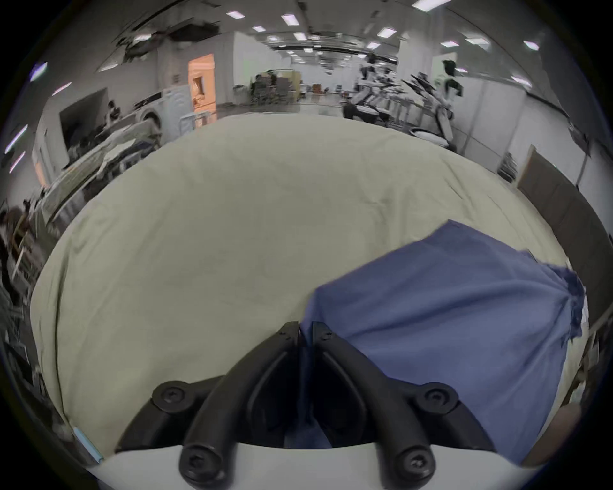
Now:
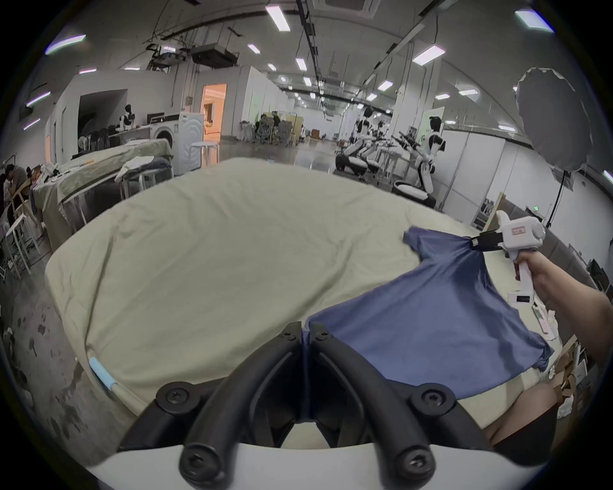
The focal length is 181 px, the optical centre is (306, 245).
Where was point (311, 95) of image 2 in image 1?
[307, 50]
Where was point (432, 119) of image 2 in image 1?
[446, 62]
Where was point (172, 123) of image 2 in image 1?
[156, 102]
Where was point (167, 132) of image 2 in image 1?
[152, 113]
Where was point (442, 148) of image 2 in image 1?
[459, 94]
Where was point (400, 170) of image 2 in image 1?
[413, 117]
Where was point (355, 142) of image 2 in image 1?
[362, 90]
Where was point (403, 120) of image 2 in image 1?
[410, 68]
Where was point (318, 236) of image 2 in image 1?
[359, 181]
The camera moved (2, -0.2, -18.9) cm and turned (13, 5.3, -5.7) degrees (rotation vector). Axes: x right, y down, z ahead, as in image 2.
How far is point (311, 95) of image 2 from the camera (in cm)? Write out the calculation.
Same point in image 1: (307, 50)
Lens distortion: too large to triangulate
Depth ~ 604.9 cm
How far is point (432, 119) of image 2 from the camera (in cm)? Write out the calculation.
Same point in image 1: (446, 62)
Lens distortion: too large to triangulate
Depth ~ 181.4 cm
